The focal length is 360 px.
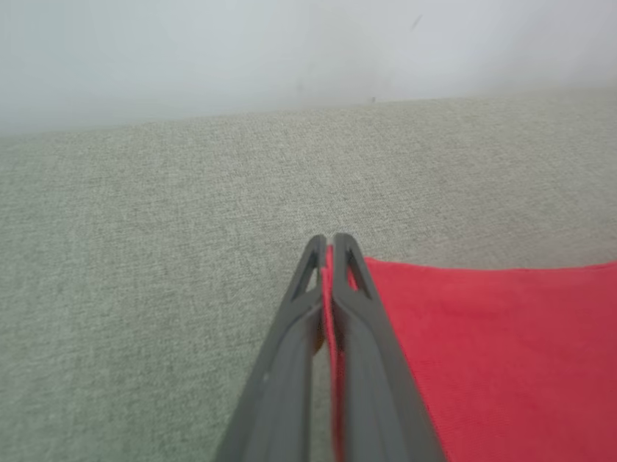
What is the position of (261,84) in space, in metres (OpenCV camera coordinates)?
(-0.048, -0.154, 0.380)

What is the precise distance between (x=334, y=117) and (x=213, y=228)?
0.126m

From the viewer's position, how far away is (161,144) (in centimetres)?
20.5

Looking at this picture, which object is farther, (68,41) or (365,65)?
(365,65)

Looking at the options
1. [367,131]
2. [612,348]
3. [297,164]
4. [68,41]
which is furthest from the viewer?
[68,41]

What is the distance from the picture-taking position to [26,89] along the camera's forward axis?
31.6 centimetres

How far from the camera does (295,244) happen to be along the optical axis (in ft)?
0.524

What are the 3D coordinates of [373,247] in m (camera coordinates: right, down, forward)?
(0.030, 0.008, 0.162)

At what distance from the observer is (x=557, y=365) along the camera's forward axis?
12.8 cm

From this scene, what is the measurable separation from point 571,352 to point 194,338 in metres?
0.144

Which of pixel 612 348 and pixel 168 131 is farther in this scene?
pixel 168 131

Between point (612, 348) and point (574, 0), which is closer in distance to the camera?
point (612, 348)

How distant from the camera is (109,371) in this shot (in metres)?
0.117

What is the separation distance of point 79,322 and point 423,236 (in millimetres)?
146

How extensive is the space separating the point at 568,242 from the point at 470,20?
32.7 centimetres

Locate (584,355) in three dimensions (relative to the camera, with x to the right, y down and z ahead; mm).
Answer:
(108, 49, 132)

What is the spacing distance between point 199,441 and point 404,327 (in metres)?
0.079

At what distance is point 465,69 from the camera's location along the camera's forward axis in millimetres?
439

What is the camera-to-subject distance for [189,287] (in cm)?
14.0

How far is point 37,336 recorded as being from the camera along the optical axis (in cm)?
12.3

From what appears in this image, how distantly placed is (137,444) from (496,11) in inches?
19.69

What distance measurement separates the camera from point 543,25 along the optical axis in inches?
16.65

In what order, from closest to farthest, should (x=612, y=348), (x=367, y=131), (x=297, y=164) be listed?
(x=612, y=348) < (x=297, y=164) < (x=367, y=131)
